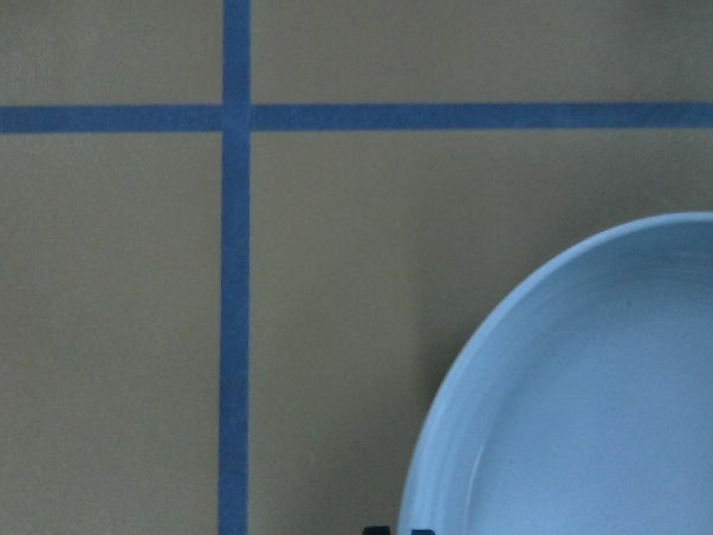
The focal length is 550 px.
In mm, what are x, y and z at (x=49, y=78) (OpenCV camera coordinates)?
(-111, -68, 199)

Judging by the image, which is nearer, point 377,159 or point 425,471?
point 425,471

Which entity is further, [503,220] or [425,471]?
[503,220]

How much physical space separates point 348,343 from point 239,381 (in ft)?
0.13

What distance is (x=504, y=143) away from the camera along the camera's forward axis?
20.4 cm

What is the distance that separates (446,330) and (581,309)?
4.6cm

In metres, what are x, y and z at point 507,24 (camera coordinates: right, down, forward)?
(0.057, -0.092, 0.207)

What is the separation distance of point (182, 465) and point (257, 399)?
34 mm

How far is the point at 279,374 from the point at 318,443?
2.8 centimetres

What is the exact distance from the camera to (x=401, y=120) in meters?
0.20

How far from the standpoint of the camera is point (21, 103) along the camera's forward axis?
198 millimetres

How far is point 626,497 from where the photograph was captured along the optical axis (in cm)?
19.0

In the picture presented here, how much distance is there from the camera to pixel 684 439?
19.2 centimetres

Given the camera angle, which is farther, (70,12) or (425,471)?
(70,12)

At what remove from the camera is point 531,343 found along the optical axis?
183 millimetres

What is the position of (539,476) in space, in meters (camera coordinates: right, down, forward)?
(0.062, 0.071, 0.187)

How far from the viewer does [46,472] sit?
189 mm

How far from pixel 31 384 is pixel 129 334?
0.122 ft

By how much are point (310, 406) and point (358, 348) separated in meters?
0.03

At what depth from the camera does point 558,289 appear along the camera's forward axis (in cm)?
18.0

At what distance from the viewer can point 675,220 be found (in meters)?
0.17
